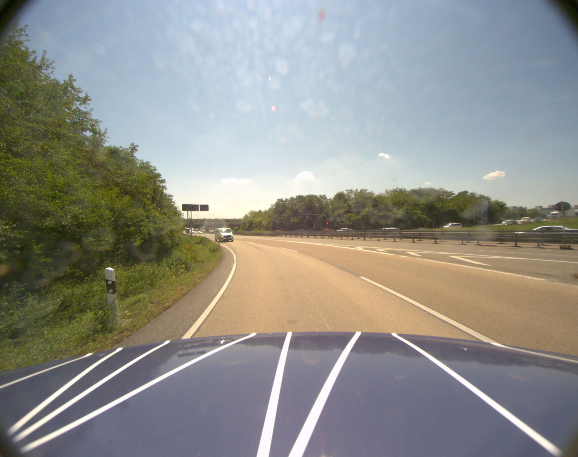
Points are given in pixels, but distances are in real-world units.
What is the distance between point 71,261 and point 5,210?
202cm

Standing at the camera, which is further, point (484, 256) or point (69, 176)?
point (484, 256)

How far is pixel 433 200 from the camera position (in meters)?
71.1

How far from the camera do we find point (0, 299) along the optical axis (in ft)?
14.0

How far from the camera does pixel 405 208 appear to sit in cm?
7322

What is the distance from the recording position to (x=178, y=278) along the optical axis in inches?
341

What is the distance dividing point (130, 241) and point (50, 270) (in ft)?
12.6

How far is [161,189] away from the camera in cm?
1771

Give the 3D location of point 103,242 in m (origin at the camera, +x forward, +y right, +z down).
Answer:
(6.73, -6.18, 0.39)

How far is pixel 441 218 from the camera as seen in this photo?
231 feet

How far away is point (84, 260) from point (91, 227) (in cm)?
99

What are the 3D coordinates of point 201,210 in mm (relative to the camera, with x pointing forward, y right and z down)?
(30763, -13392, -3043)

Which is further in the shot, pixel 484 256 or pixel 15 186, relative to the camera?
pixel 484 256

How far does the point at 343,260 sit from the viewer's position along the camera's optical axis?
9654 mm

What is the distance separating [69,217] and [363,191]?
82.6 m

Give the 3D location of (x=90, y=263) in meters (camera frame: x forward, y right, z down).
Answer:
(6.25, -6.14, 1.01)

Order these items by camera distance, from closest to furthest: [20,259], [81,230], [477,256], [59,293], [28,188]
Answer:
[20,259] → [59,293] → [28,188] → [81,230] → [477,256]

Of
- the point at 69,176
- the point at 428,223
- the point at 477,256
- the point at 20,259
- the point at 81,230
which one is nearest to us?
the point at 20,259

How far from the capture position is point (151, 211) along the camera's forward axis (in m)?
12.1

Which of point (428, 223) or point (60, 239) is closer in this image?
point (60, 239)

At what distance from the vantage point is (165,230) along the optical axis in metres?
12.4

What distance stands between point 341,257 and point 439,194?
8760 cm

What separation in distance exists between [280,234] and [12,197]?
131 feet
